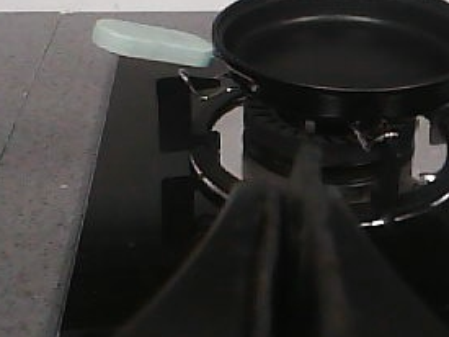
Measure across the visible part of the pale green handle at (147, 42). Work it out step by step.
True span ≈ 6.3 cm
Endpoints: (94, 33), (213, 54)
Span in the image = √((213 − 94)² + (54 − 33)²) = 121 px
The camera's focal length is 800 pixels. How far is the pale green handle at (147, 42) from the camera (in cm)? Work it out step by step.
Distance from the camera = focal length × true span / span in the image = 800 × 6.3 / 121 = 41.7 cm
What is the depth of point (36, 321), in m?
0.38
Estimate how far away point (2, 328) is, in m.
0.38
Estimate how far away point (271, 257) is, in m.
0.10
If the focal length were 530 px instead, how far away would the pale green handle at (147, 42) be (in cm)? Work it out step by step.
Distance from the camera = focal length × true span / span in the image = 530 × 6.3 / 121 = 27.6 cm
